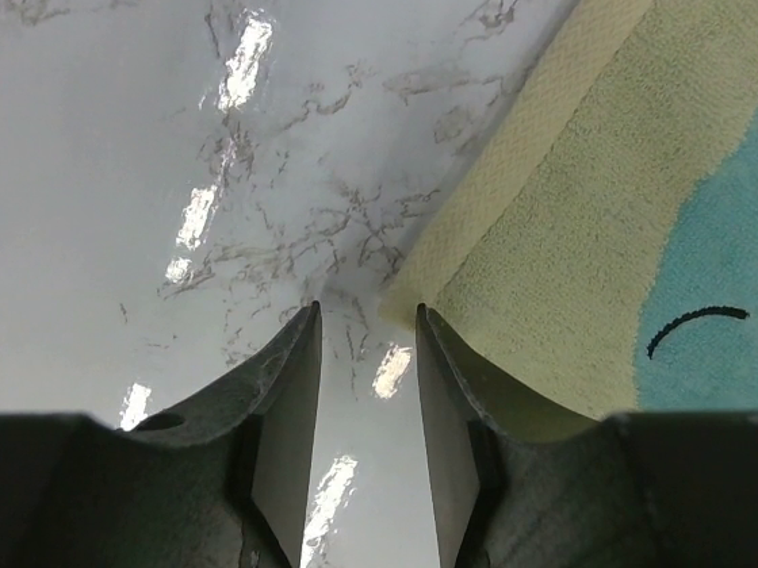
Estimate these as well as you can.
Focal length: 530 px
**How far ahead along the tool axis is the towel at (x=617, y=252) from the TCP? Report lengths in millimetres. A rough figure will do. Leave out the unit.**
15

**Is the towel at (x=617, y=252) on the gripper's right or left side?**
right

